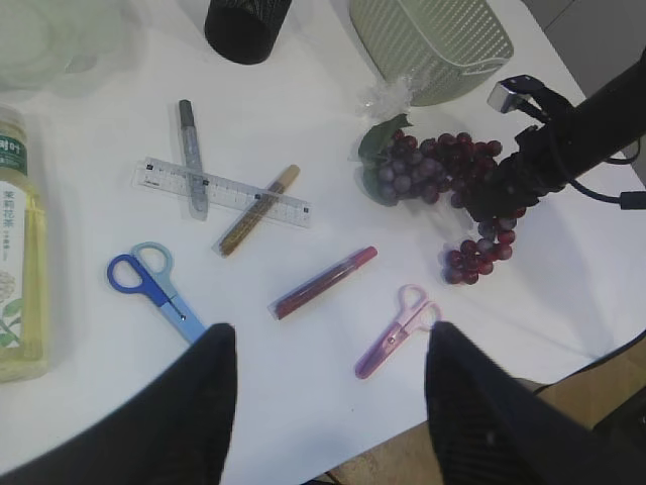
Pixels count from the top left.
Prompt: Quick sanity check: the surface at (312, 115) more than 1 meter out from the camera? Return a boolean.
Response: False

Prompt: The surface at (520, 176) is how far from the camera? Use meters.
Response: 0.456

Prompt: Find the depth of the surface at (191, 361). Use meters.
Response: 0.097

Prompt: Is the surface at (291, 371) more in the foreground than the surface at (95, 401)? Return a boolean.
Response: False

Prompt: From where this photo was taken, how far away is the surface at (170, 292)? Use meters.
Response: 0.413

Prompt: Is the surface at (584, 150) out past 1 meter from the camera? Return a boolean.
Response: False

